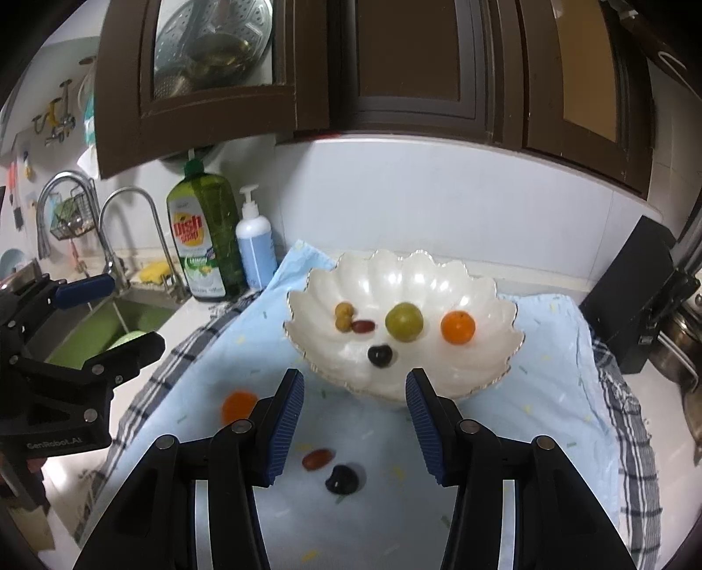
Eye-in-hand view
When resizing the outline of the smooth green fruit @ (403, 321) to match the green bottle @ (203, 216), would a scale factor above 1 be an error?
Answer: No
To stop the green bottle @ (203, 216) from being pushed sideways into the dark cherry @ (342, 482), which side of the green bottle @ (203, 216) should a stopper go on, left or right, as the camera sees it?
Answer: Right
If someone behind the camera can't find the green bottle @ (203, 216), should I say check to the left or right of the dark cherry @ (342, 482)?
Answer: Left
